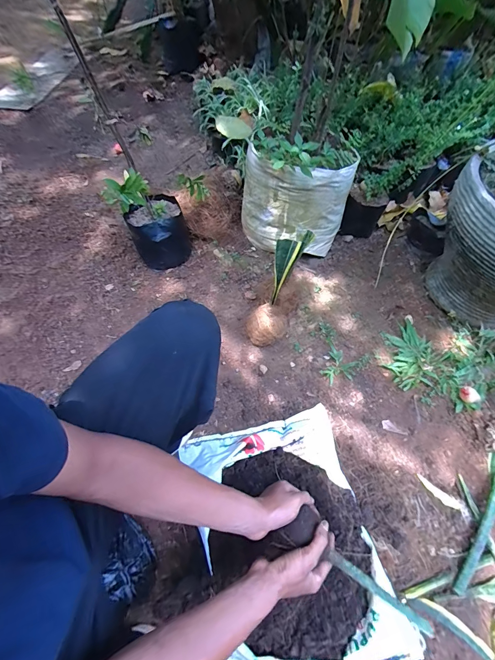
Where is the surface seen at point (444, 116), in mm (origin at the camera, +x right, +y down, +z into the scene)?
(677, -732, 1062)

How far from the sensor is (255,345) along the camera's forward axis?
835 mm

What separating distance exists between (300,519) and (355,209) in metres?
0.86

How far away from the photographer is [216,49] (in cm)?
154.7

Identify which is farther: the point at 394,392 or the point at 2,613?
the point at 394,392

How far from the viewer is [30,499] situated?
0.30m

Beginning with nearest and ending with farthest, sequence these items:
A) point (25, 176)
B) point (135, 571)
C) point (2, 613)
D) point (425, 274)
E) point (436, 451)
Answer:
point (2, 613)
point (135, 571)
point (436, 451)
point (425, 274)
point (25, 176)

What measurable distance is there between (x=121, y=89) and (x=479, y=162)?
1448 millimetres

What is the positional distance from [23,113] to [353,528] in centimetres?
169.9

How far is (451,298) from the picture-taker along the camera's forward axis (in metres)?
0.87

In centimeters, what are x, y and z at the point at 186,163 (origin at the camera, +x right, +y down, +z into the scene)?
(-23.3, -64.3, 120.2)

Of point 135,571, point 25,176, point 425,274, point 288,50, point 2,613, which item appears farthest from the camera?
point 288,50

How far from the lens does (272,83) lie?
49.49 inches

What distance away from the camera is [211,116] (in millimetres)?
1156

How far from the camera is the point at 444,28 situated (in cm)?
139.2

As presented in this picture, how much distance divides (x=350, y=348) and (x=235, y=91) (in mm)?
1094

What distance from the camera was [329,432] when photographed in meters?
0.72

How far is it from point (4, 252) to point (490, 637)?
4.699 ft

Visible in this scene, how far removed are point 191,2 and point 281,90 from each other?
3.587ft

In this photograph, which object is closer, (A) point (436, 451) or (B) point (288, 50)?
(A) point (436, 451)

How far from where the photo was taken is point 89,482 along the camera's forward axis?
0.34 m

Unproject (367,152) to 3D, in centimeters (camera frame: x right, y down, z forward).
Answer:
(37.4, -55.3, 96.7)

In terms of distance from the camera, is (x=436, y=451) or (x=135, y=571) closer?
(x=135, y=571)
